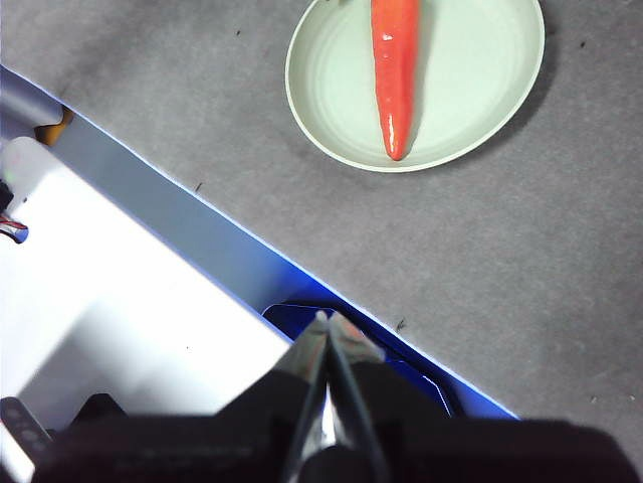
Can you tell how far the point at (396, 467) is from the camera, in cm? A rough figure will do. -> 6 centimeters
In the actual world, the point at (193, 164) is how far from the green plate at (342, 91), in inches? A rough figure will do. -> 6 inches
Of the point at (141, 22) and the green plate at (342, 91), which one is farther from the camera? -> the point at (141, 22)
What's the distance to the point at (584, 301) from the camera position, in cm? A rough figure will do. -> 30 centimeters
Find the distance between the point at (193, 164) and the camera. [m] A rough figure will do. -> 0.42 meters
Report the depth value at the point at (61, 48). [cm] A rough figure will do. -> 51 centimeters
